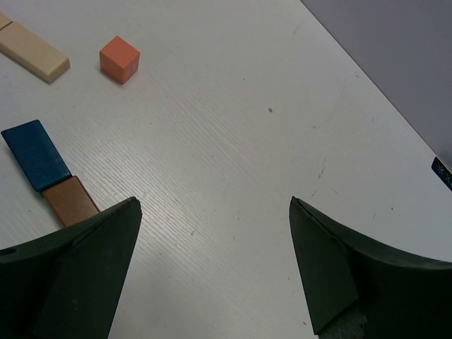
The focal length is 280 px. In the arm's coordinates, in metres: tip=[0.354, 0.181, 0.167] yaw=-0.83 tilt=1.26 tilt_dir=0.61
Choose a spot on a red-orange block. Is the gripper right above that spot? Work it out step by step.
Red-orange block: pixel (120, 58)
Where the gripper would land: (163, 236)
Gap right in the image ≈ -0.066 m
Gap up in the image ≈ 0.173 m
Image right, in the arm's axes = (cos(yaw), sin(yaw)) = (cos(-0.83), sin(-0.83)) = (0.675, -0.738)
Image up, in the arm's axes = (-sin(yaw), cos(yaw)) = (0.738, 0.675)
Move = gap right × image right + gap up × image up = -0.066 × (0.675, -0.738) + 0.173 × (0.738, 0.675) = (0.083, 0.165) m
New position = tip + move = (0.354, 0.181) + (0.083, 0.165) = (0.437, 0.346) m
Distance to move = √(0.083² + 0.165²) = 0.185 m
Lined up (within 0.02 m)? 0.185 ≥ 0.02, so no
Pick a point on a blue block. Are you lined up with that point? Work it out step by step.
Blue block: pixel (29, 141)
Where the gripper would land: (163, 236)
Gap right in the image ≈ -0.126 m
Gap up in the image ≈ 0.068 m
Image right, in the arm's axes = (cos(yaw), sin(yaw)) = (cos(-0.83), sin(-0.83)) = (0.675, -0.738)
Image up, in the arm's axes = (-sin(yaw), cos(yaw)) = (0.738, 0.675)
Move = gap right × image right + gap up × image up = -0.126 × (0.675, -0.738) + 0.068 × (0.738, 0.675) = (-0.035, 0.139) m
New position = tip + move = (0.354, 0.181) + (-0.035, 0.139) = (0.319, 0.320) m
Distance to move = √((-0.035)² + 0.139²) = 0.143 m
Lined up (within 0.02 m)? 0.143 ≥ 0.02, so no
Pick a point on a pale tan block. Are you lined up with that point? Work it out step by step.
Pale tan block: pixel (19, 44)
Where the gripper would land: (163, 236)
Gap right in the image ≈ -0.158 m
Gap up in the image ≈ 0.171 m
Image right, in the arm's axes = (cos(yaw), sin(yaw)) = (cos(-0.83), sin(-0.83)) = (0.675, -0.738)
Image up, in the arm's axes = (-sin(yaw), cos(yaw)) = (0.738, 0.675)
Move = gap right × image right + gap up × image up = -0.158 × (0.675, -0.738) + 0.171 × (0.738, 0.675) = (0.020, 0.232) m
New position = tip + move = (0.354, 0.181) + (0.020, 0.232) = (0.374, 0.413) m
Distance to move = √(0.020² + 0.232²) = 0.233 m
Lined up (within 0.02 m)? 0.233 ≥ 0.02, so no
